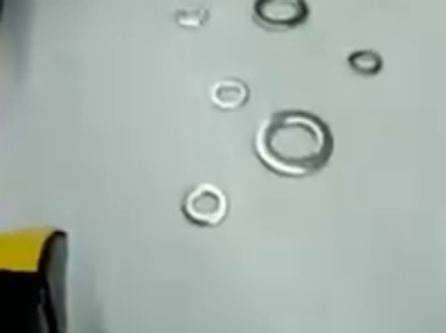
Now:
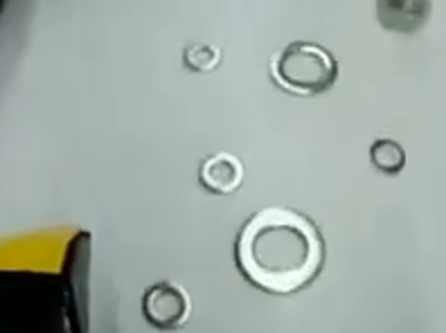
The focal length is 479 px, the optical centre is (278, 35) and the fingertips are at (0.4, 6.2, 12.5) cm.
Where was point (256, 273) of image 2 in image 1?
[276, 163]
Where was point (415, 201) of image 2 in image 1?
[398, 98]
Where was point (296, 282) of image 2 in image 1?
[312, 163]
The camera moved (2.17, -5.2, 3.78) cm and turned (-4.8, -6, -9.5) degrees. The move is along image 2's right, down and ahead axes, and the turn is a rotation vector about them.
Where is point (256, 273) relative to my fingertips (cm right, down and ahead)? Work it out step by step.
Match in image 1: (276, 163)
Lens distortion: too large to triangulate
Depth ≈ 16.9 cm
Right of the camera ≈ -0.9 cm
Down from the camera ≈ 9.2 cm
Offset = (right, down, depth) - fingertips = (-0.9, 9.2, 16.9) - (0.4, 6.2, 12.5) = (-1.3, 3.0, 4.4) cm
Between the fingers? no
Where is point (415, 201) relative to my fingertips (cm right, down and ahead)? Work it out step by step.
Match in image 1: (398, 98)
Lens distortion: too large to triangulate
Depth ≈ 19.5 cm
Right of the camera ≈ 6.0 cm
Down from the camera ≈ 7.3 cm
Offset = (right, down, depth) - fingertips = (6.0, 7.3, 19.5) - (0.4, 6.2, 12.5) = (5.6, 1.1, 7.0) cm
Between the fingers? no
